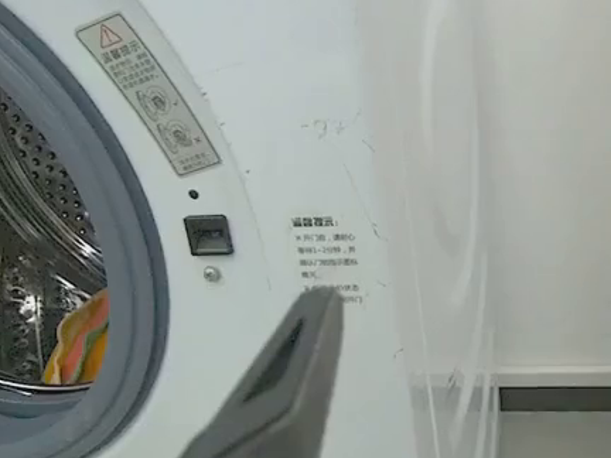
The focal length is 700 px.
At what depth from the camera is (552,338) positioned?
2.908 ft

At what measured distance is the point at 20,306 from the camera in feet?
2.58

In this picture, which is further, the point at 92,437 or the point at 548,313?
the point at 548,313

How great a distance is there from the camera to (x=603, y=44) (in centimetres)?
73.2

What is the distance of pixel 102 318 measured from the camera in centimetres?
64.2

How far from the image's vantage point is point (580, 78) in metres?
0.75

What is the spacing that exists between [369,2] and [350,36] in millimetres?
24

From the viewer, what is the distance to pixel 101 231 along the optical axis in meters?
0.40

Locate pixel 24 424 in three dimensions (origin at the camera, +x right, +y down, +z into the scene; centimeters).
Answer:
(-18.8, 13.5, 52.1)

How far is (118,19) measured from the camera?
13.87 inches

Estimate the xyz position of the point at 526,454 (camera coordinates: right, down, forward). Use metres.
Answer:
(0.285, 0.295, 0.863)

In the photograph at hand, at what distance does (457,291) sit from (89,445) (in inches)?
11.00

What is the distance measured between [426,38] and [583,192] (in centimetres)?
42.9

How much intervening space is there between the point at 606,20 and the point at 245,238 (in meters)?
0.55

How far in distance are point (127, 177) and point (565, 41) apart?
54.9 centimetres

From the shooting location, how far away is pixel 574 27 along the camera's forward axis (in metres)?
0.74

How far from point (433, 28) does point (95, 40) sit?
22.8 centimetres

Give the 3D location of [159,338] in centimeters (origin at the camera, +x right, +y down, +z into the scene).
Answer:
(-8.0, 6.3, 42.2)

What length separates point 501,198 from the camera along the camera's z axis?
0.84 m
